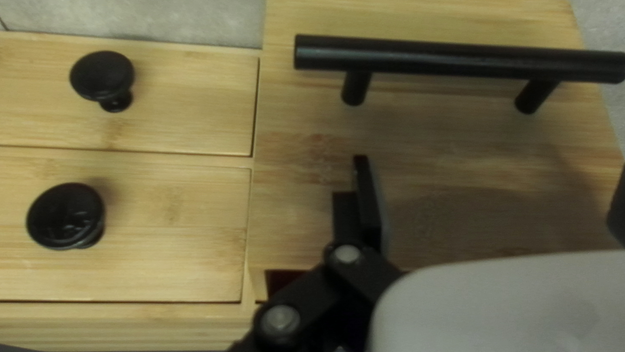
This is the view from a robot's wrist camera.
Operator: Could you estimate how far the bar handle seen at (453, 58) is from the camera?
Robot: The bar handle seen at (453, 58) sits about 0.153 m away.
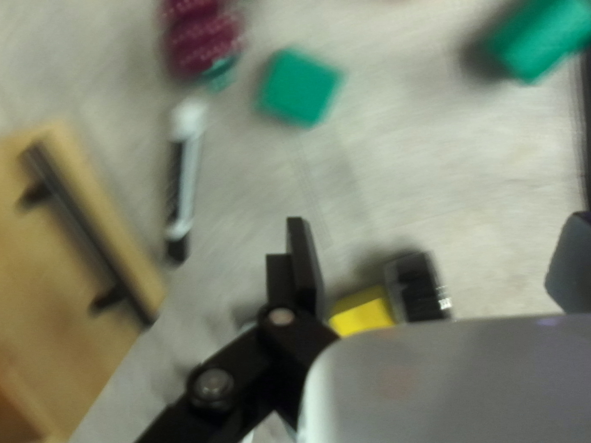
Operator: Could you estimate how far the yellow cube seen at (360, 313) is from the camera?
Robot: The yellow cube seen at (360, 313) sits about 0.313 m away.
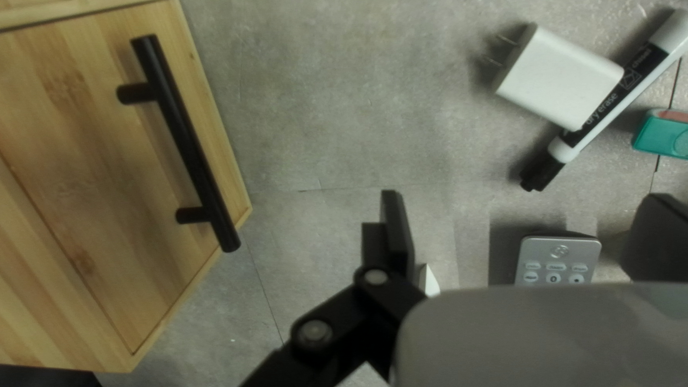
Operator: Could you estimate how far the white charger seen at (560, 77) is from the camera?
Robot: The white charger seen at (560, 77) sits about 0.221 m away.
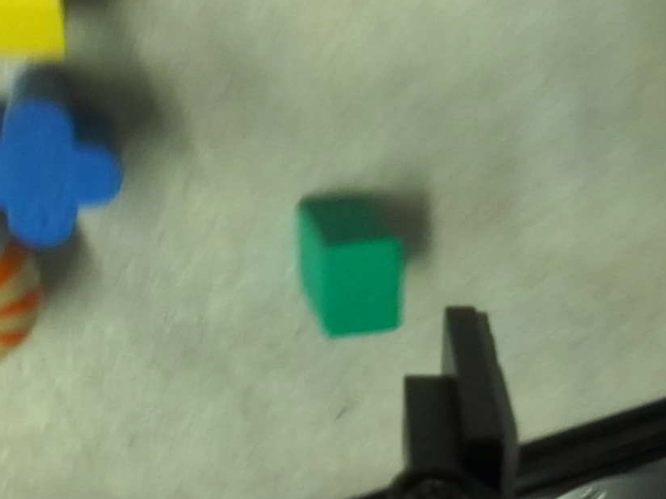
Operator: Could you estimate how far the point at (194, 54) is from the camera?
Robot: The point at (194, 54) sits about 0.286 m away.
